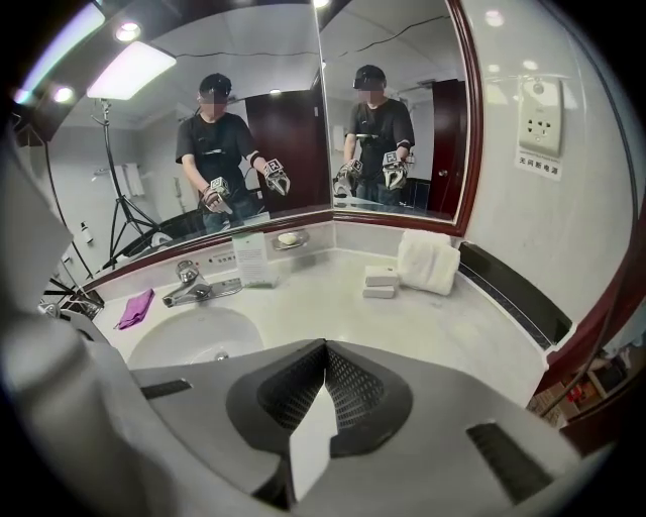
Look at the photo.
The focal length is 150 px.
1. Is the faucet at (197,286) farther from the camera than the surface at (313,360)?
Yes
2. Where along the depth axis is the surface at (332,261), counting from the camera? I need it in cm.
Approximately 46.5cm
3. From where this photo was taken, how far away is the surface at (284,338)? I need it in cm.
Approximately 26.8cm
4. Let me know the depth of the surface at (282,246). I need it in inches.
Approximately 15.6in
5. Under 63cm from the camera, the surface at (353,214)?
Yes
